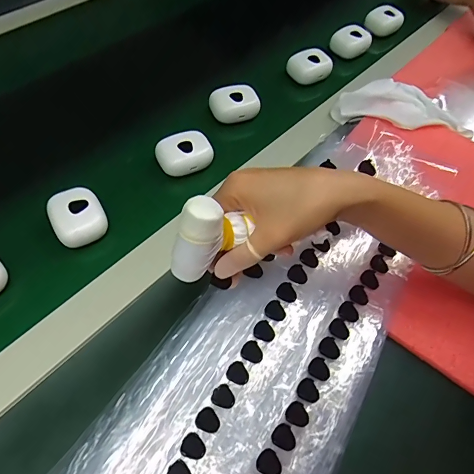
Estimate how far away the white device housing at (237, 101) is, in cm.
46.6
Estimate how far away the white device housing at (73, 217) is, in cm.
36.3
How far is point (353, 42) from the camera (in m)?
0.535
